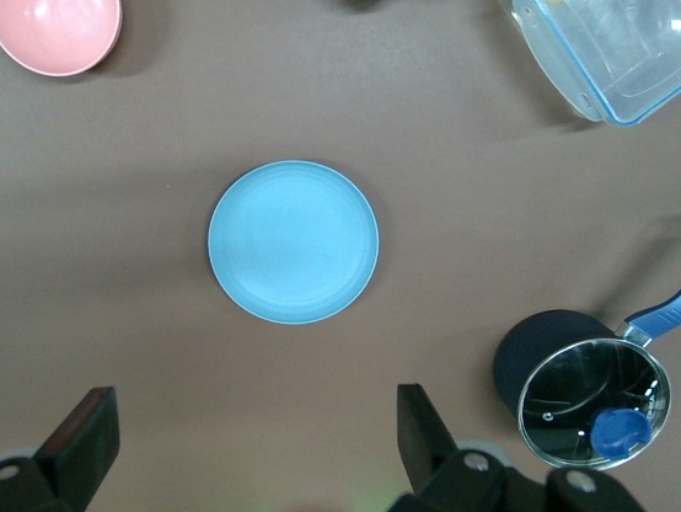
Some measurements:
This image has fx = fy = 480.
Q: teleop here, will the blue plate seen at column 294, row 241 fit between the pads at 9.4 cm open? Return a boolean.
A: false
